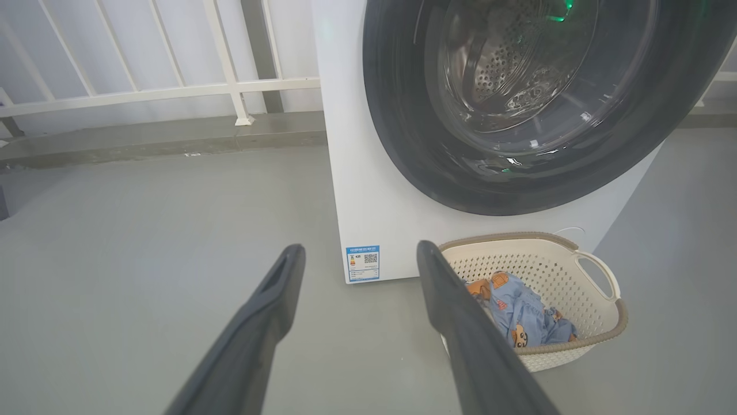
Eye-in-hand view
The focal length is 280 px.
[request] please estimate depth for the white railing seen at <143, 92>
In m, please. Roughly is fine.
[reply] about 0.99 m
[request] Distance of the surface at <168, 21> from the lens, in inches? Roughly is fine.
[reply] about 35 in
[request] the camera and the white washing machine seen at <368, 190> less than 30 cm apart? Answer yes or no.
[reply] no
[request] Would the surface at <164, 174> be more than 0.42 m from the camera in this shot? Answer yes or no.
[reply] yes
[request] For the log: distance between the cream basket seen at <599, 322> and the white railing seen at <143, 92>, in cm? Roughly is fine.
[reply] about 142 cm
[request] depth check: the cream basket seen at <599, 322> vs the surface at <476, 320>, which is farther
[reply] the cream basket seen at <599, 322>
